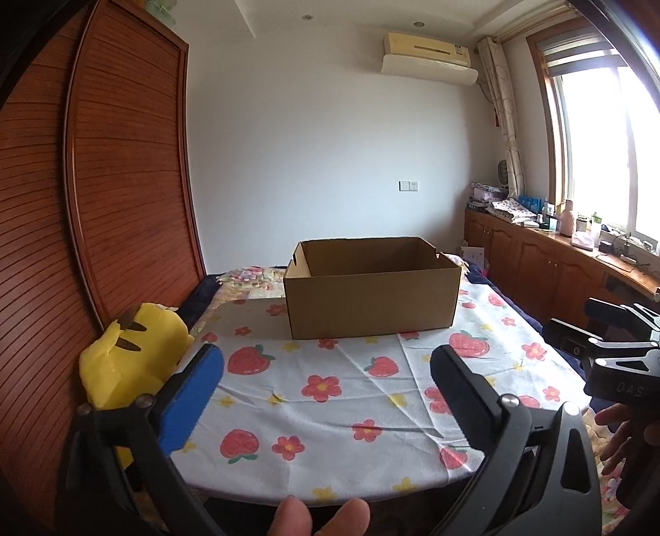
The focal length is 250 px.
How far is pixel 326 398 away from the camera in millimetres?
310

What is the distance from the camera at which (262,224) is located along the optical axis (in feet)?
6.905

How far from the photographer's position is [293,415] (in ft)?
0.925

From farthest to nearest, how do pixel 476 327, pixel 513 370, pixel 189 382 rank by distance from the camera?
pixel 476 327 > pixel 513 370 > pixel 189 382

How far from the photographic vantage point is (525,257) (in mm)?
1331

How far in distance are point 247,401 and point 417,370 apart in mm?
251

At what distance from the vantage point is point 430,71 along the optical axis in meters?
1.481

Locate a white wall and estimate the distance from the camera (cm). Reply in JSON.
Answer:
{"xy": [330, 144], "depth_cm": 186.9}

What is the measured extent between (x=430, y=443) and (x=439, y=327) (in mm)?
251

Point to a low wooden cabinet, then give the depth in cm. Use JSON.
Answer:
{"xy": [537, 264], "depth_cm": 121.3}

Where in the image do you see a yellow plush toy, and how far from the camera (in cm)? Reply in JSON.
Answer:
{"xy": [127, 362], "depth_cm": 44.2}

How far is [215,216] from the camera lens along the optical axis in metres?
2.055

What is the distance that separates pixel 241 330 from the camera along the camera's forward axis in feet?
1.560

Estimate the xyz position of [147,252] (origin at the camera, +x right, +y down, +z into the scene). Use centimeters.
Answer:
(-66.3, -7.6, 75.6)

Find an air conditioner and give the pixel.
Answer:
(429, 58)

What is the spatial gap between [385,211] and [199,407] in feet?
7.085

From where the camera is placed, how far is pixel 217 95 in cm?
163.5

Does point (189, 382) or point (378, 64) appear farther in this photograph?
point (378, 64)

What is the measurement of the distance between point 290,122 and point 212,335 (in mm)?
1900

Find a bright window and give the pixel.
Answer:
[598, 156]

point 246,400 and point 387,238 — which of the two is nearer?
point 246,400

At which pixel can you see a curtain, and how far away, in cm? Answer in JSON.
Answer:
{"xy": [505, 119], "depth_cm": 139.4}

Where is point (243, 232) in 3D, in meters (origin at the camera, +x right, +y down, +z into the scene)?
(-0.740, -0.360, 2.127)
